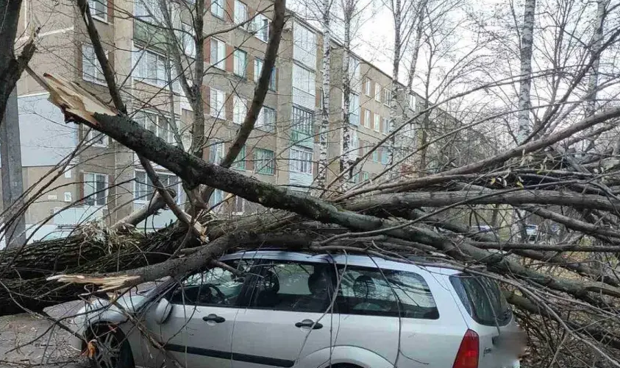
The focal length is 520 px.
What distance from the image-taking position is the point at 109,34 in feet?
43.7

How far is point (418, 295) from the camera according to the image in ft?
13.0

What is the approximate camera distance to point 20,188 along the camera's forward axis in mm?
9220

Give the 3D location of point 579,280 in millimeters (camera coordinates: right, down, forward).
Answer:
(2531, 916, 5059)

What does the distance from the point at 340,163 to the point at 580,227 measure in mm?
2839

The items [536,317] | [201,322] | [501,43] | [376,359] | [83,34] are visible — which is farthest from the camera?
[501,43]

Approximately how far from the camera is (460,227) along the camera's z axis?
5.24 m

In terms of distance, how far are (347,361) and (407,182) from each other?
6.09 feet

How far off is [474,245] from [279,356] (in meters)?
2.03

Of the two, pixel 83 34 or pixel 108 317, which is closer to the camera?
pixel 108 317

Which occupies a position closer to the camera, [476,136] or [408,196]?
[408,196]

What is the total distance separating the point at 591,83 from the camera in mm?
10082

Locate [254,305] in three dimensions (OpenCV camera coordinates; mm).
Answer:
(-486, 1056, 4422)

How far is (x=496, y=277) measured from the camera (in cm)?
402

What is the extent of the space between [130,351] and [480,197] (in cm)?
353

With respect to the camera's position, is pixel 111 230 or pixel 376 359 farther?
pixel 111 230

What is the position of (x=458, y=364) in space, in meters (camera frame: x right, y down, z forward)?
(1.04, 1.27, 3.69)

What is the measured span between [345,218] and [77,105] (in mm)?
2293

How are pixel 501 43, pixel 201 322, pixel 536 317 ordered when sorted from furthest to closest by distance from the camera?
1. pixel 501 43
2. pixel 536 317
3. pixel 201 322

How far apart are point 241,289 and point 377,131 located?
35.5m

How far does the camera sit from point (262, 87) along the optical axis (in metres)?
3.77

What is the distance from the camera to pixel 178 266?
420cm

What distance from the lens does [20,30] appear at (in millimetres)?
6015
